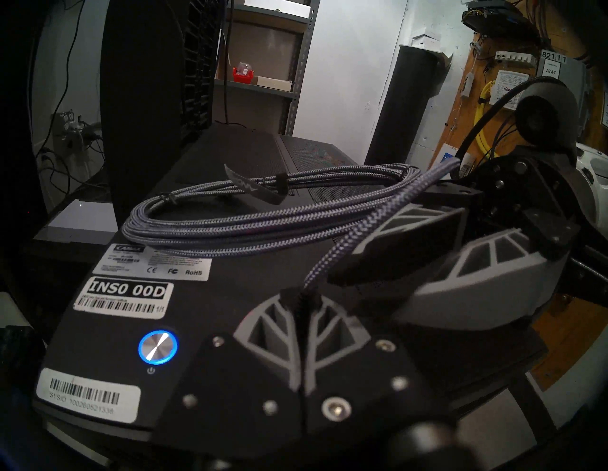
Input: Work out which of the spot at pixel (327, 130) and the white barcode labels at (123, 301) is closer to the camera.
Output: the white barcode labels at (123, 301)
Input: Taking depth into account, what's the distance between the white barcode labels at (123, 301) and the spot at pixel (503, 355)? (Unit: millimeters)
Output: 238 mm
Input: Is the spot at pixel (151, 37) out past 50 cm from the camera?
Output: no
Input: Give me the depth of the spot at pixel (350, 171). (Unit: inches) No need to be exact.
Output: 8 in
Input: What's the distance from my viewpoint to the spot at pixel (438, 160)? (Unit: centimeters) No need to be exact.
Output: 123 cm
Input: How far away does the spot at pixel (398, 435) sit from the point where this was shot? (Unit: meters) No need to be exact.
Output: 0.04 m
